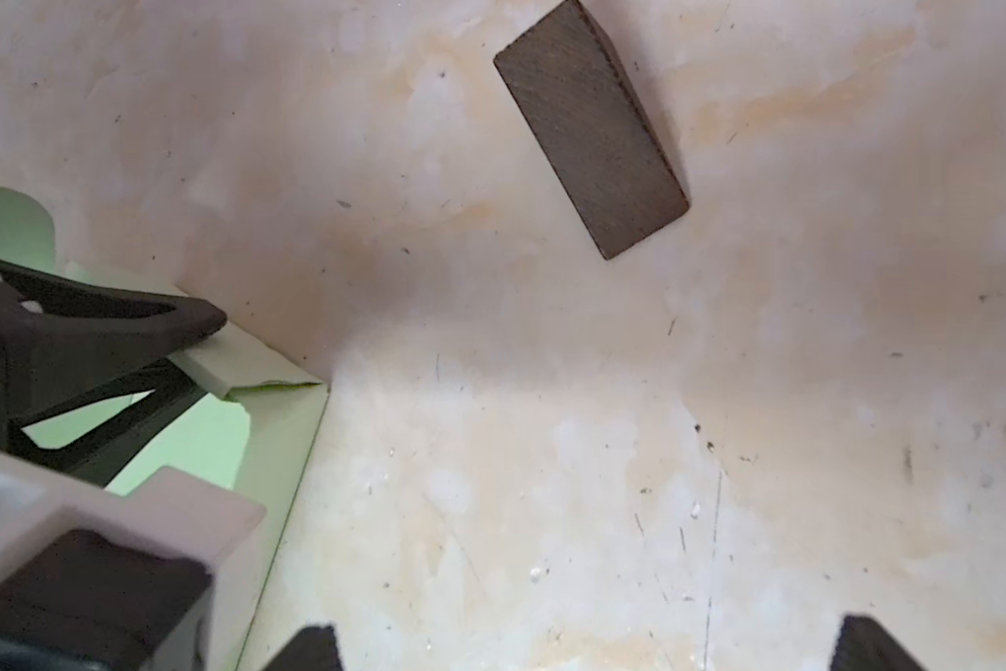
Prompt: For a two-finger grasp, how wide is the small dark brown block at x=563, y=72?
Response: 3.0cm

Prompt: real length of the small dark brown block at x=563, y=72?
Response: 6.4cm

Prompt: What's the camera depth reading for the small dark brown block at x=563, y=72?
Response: 18.8cm

